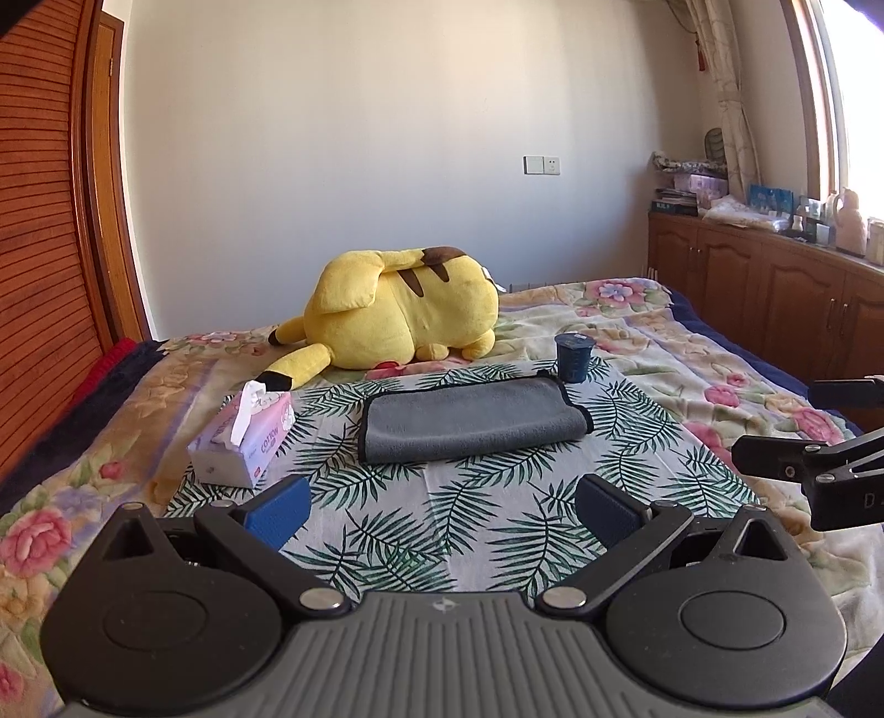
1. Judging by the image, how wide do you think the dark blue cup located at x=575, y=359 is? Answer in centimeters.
5.7 cm
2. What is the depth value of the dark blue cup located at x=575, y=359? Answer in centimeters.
62.8 cm
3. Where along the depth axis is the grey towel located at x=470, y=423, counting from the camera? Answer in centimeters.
53.1 cm
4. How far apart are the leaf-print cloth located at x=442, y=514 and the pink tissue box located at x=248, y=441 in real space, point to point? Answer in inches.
9.4 in
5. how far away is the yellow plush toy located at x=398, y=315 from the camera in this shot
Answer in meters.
0.763 m
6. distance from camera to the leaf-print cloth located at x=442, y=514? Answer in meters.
0.402 m
